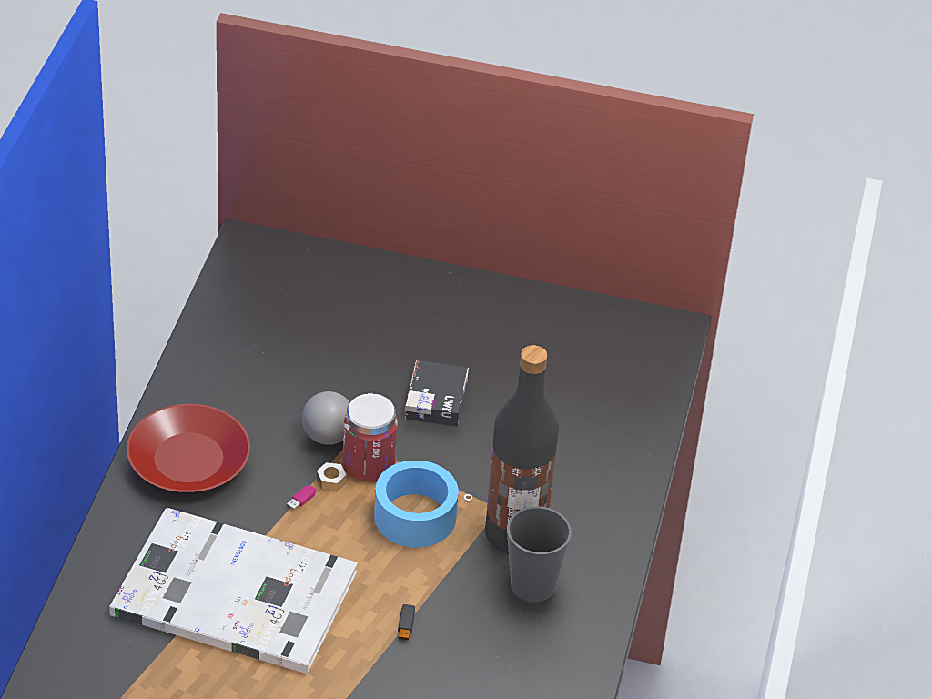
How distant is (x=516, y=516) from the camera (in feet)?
10.19

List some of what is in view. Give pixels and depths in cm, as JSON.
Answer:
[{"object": "bottle", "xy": [521, 450], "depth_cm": 306.5}]

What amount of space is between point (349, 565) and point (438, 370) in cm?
34.7

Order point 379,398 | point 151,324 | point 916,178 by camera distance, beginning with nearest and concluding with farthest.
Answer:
point 379,398 < point 151,324 < point 916,178

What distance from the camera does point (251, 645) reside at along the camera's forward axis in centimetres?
304.3

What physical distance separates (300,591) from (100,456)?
0.88m

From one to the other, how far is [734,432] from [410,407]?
3.905 feet

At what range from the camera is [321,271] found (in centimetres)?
354.0

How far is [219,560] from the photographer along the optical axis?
313.5cm

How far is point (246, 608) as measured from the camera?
3083 mm

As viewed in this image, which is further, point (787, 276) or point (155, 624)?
point (787, 276)

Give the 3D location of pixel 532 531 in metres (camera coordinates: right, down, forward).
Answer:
(0.080, 0.217, 3.135)

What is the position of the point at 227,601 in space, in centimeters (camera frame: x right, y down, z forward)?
(-28.1, 29.6, 308.9)

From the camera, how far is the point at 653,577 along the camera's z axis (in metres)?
3.90

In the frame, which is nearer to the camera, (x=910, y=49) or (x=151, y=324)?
(x=151, y=324)

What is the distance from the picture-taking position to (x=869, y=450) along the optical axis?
438.5 centimetres

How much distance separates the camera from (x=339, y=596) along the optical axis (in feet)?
10.19

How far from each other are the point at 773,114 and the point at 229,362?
1912 mm
